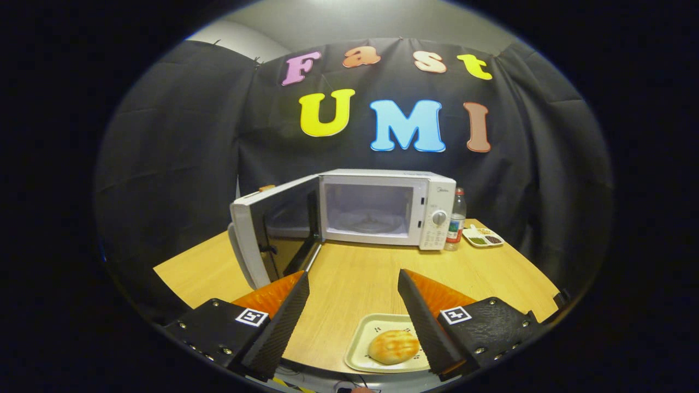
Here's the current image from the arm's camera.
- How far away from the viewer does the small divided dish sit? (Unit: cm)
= 49.8
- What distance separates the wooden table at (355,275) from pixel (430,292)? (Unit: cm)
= 31.6
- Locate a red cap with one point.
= (460,191)
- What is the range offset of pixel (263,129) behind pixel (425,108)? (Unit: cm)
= 19.2
